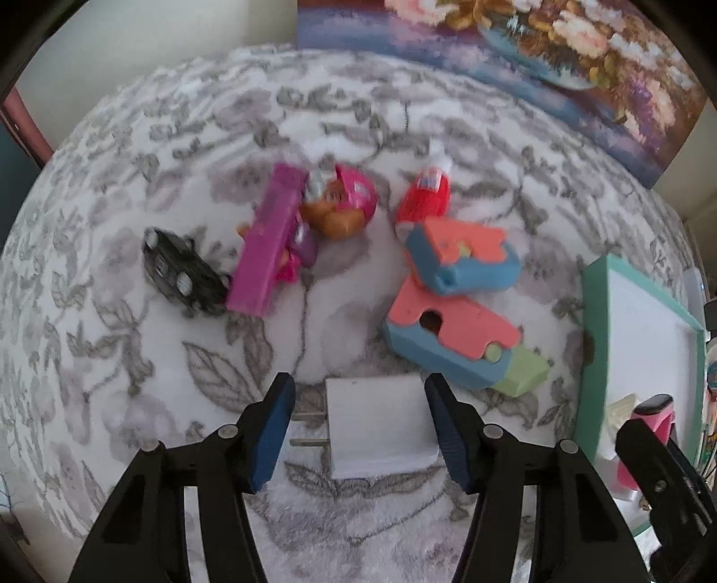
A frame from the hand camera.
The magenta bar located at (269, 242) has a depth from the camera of 123 mm.
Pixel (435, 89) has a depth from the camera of 214 mm.
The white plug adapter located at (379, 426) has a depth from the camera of 105 mm.
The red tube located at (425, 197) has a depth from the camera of 150 mm.
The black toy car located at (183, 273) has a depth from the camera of 116 mm.
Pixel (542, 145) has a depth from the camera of 202 mm.
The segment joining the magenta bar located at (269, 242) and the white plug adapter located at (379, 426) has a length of 96 mm.
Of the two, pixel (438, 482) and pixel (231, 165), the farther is pixel (231, 165).
